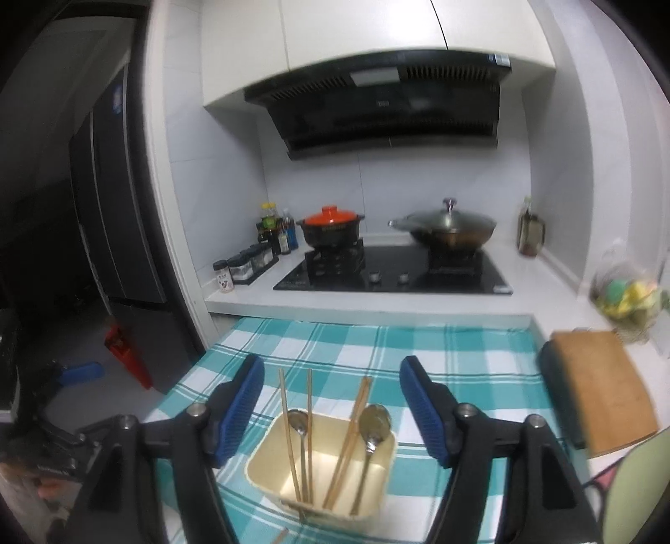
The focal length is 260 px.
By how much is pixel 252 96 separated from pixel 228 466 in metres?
1.035

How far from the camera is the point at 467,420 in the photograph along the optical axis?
0.237ft

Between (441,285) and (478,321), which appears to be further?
(441,285)

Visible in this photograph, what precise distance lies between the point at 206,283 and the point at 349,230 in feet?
1.800

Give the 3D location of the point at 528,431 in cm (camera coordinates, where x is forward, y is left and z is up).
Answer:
(6.1, -7.1, -5.1)

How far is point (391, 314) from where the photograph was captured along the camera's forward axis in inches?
25.26

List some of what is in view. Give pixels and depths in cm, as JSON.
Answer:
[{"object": "cream holder", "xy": [268, 471], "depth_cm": 27.7}]

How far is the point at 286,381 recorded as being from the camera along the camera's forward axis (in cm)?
53.5

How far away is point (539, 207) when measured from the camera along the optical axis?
2.481 ft

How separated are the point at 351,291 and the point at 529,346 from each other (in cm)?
52.3

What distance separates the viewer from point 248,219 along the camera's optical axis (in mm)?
1085

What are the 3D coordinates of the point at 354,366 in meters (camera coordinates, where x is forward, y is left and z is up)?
(0.552, -0.051, -0.171)

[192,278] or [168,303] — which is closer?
[192,278]

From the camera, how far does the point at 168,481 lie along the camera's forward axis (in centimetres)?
29.6

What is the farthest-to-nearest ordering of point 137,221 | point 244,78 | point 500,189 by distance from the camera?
point 500,189 → point 137,221 → point 244,78

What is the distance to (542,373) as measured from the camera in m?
0.403

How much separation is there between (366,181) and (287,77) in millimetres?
572

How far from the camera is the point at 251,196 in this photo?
1091 millimetres
